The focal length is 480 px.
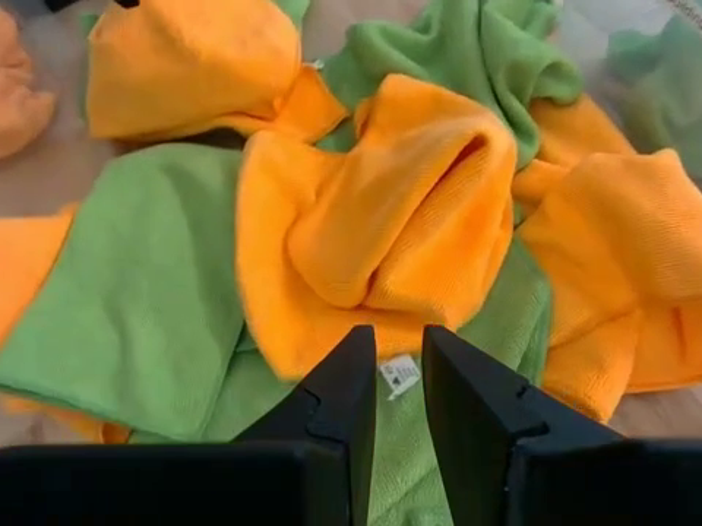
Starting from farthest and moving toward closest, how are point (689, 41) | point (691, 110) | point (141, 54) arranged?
1. point (141, 54)
2. point (691, 110)
3. point (689, 41)

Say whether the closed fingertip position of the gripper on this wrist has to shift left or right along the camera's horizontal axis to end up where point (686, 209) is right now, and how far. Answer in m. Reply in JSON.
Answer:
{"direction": "right", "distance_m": 0.167}

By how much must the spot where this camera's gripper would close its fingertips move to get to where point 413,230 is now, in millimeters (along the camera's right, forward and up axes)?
(23, 158, 37)

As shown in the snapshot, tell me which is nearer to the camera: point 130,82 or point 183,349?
point 183,349

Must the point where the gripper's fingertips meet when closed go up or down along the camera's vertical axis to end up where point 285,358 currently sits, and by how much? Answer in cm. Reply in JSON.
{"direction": "down", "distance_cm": 4.0}

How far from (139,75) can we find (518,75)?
26.8cm

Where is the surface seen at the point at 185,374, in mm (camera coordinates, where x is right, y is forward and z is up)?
(-107, 308, -72)

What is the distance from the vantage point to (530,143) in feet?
1.093

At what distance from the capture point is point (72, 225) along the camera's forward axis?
353 mm

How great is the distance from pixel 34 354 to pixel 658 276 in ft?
1.247

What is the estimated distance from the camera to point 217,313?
1.053ft

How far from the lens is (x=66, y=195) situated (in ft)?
1.366

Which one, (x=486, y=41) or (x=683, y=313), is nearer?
(x=683, y=313)

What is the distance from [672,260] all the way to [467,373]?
9.00 inches

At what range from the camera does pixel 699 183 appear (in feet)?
1.043

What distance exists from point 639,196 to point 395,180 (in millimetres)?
137

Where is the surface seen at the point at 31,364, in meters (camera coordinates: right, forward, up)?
(-0.203, 0.302, -0.065)

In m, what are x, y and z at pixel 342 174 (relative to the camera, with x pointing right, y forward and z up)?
(-0.006, 0.344, 0.064)

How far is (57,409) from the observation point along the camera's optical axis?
0.320 m

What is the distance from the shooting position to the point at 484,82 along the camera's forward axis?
34.1 centimetres

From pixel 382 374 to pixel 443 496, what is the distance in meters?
0.075

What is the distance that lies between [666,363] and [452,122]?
191mm

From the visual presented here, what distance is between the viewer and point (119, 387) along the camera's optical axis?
0.304m

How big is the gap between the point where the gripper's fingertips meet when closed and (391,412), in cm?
18.3

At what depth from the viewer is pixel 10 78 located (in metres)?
0.424

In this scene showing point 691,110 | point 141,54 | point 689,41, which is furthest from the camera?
point 141,54

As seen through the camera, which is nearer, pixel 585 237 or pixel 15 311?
pixel 585 237
